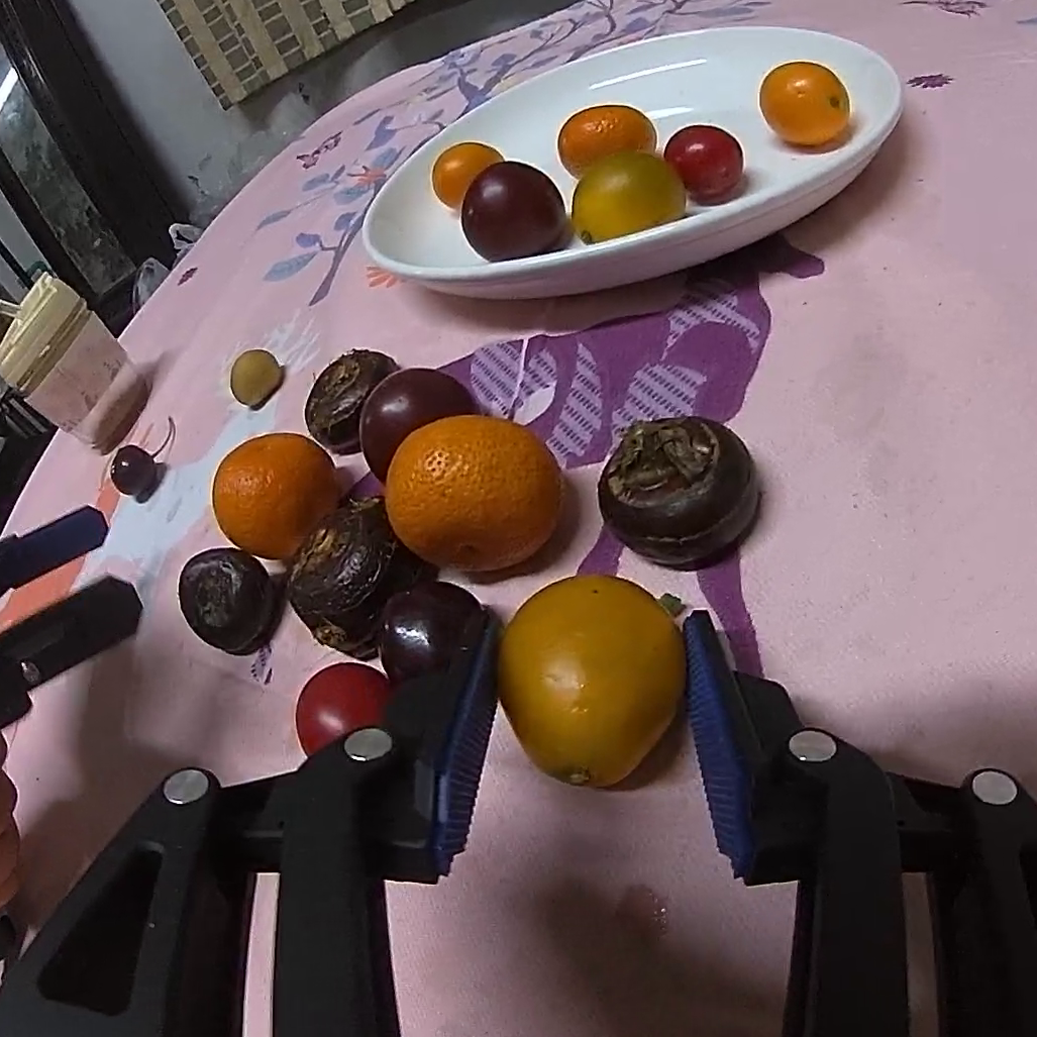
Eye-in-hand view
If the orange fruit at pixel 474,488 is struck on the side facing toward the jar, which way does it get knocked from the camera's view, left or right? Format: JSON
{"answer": "right"}
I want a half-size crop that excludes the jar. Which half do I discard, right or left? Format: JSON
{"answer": "left"}
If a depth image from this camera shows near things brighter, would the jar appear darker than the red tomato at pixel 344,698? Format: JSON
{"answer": "yes"}
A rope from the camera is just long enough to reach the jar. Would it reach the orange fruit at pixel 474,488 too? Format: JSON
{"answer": "yes"}
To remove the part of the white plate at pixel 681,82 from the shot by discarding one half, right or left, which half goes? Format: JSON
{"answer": "right"}
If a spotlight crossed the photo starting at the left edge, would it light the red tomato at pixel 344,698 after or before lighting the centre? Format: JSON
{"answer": "before"}
